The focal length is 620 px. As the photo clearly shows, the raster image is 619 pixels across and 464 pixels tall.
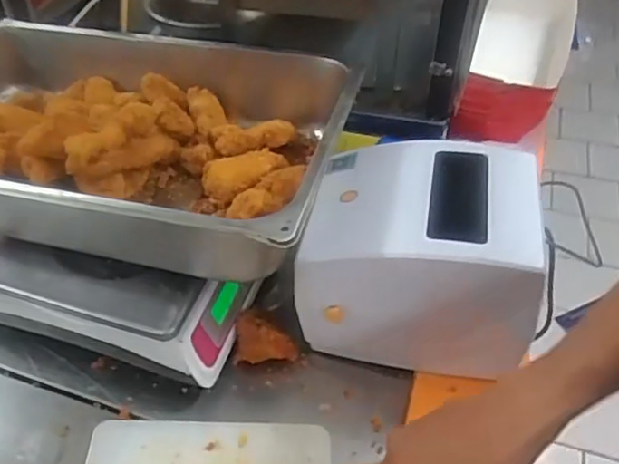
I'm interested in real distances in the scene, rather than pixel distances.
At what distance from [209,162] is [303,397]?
266mm

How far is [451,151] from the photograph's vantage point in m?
0.61

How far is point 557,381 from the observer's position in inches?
16.19

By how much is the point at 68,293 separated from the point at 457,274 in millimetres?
377

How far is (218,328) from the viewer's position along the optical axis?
61.2 cm

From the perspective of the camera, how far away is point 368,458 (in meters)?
0.59

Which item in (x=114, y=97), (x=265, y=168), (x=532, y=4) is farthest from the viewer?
(x=532, y=4)

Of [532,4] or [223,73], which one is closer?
[223,73]

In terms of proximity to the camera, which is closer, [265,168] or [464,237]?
[464,237]

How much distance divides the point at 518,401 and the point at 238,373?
30.6 cm

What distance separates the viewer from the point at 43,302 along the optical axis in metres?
0.58

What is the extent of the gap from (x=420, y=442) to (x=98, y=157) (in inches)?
15.96

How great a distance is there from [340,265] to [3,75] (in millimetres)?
564

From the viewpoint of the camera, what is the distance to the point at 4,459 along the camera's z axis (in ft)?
1.86

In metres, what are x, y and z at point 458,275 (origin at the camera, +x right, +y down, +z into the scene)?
(0.120, 0.036, 0.530)

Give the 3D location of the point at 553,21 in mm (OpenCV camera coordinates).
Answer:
(338, -299, 908)

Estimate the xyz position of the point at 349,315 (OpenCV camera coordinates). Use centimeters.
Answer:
(3.4, 7.7, 58.6)

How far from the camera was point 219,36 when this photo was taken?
73.3cm

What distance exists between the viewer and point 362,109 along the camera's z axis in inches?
30.84

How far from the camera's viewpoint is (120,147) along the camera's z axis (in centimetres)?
62.4

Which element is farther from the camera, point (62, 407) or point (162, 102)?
point (162, 102)

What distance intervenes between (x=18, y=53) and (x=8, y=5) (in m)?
1.85

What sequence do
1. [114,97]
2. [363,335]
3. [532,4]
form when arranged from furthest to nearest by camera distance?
[532,4] > [114,97] > [363,335]
